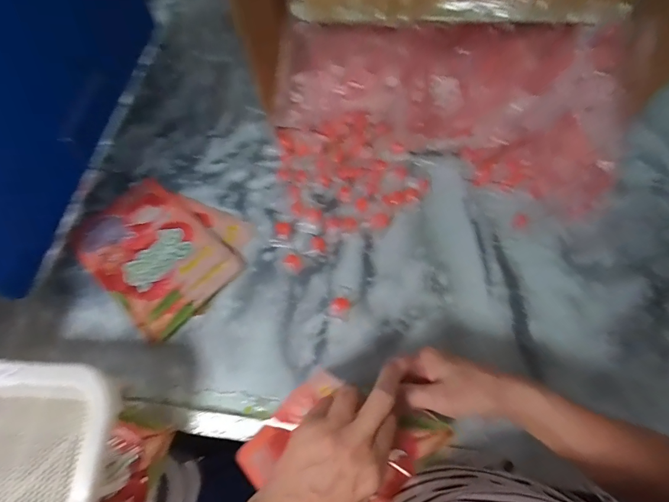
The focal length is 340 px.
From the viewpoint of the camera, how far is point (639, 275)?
1.538ft

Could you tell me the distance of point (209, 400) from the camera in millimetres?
429

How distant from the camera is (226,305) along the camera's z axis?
473 mm

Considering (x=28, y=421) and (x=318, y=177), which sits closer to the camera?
(x=28, y=421)

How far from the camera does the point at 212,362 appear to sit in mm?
447

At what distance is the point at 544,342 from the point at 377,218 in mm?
275

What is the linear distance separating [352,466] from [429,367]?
12.2 centimetres

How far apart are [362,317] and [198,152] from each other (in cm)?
39.4

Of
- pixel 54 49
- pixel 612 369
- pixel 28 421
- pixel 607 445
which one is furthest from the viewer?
pixel 54 49

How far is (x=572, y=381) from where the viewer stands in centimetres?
41.1

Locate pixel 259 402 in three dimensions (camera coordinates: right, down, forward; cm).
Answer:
(-9.2, 18.6, 41.6)

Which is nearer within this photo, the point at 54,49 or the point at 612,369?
the point at 612,369

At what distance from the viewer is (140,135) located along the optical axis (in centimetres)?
60.8

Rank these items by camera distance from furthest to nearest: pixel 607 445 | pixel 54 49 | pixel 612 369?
pixel 54 49, pixel 612 369, pixel 607 445

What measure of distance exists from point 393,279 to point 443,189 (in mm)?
170

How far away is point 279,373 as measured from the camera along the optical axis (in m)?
0.437

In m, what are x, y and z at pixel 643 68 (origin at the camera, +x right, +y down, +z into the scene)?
(0.382, -0.226, 0.424)

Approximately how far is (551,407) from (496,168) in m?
0.350

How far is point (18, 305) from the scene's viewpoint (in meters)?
0.481

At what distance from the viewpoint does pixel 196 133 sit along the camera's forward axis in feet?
1.987

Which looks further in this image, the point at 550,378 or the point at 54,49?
the point at 54,49

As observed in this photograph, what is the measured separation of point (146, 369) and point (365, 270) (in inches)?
12.39

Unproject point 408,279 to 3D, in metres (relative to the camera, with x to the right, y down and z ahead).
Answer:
(0.103, 0.040, 0.476)
